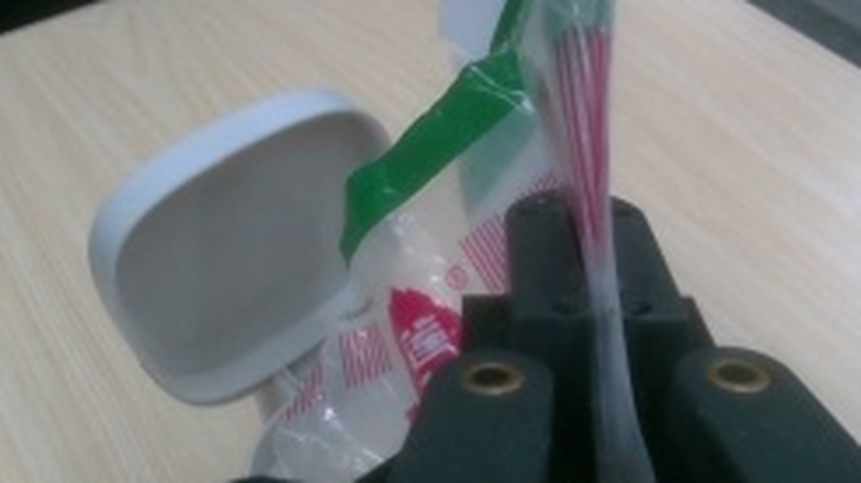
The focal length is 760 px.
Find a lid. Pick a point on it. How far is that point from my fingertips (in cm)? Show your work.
Where the fingertips would meet: at (555, 258), depth ≈ 11.2 cm
Lid: at (229, 243), depth ≈ 16.9 cm
Forward = object depth - fingertip depth = 16.9 - 11.2 = 5.7 cm
Right of the fingertips ≈ -6.8 cm
Down from the fingertips ≈ 0.1 cm
Total distance = √(forward² + right² + down²) = √(5.7² + (-6.8)² + 0.1²) = 8.9 cm
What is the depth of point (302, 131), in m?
0.17
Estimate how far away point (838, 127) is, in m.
0.44
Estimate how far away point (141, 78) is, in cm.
43.0
